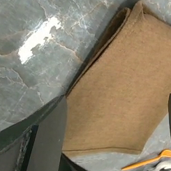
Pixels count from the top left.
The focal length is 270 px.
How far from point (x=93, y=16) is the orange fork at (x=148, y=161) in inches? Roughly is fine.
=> 17 inches
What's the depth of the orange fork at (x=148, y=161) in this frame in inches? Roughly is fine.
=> 24 inches
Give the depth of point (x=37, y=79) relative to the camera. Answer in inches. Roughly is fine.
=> 12 inches
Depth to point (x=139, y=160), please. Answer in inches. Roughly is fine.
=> 24 inches
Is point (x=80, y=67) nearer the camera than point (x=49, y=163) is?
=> no
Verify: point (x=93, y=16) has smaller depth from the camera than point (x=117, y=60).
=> yes
